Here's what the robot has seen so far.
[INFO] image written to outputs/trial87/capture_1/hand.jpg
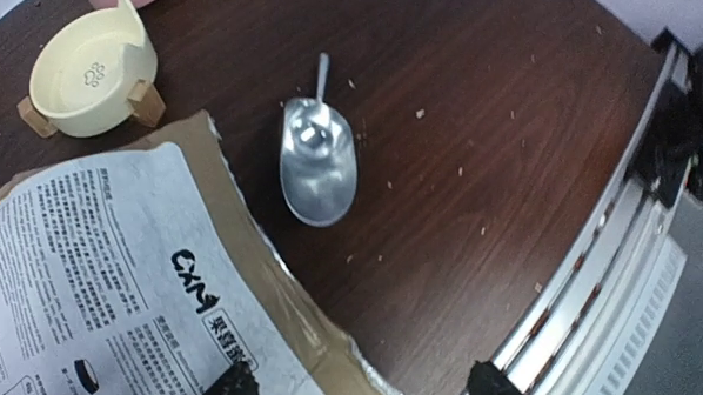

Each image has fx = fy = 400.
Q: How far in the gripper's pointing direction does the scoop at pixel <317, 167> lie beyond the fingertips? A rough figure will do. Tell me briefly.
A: Approximately 18 cm.
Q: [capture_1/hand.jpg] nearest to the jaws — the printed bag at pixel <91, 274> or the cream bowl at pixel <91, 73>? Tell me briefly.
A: Should be the printed bag.
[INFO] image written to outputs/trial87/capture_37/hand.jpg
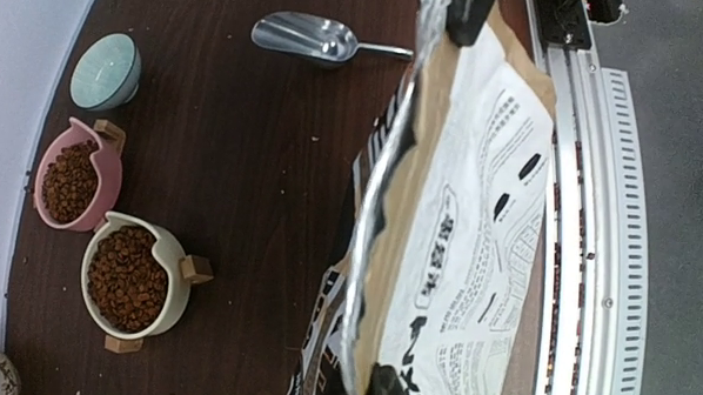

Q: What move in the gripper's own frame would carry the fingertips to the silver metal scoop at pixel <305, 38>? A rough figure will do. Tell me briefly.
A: Head 6 cm left, 6 cm up and 37 cm forward.
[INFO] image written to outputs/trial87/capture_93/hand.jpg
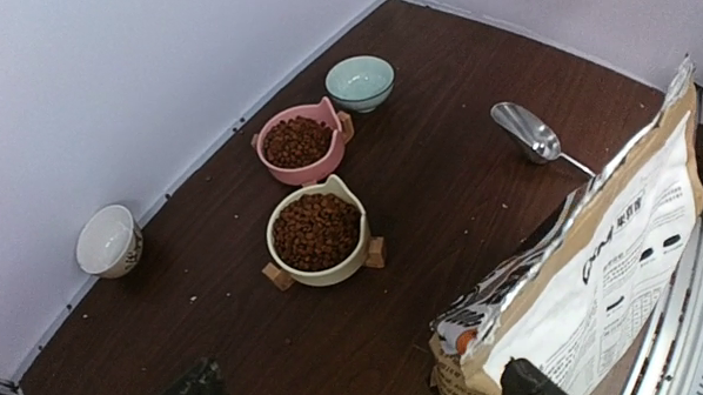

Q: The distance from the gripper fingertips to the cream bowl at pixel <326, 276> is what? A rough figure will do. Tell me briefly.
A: Around 36 cm to the cream bowl at pixel <326, 276>.
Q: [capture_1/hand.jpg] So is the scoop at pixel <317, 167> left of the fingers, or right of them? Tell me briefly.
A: Left!
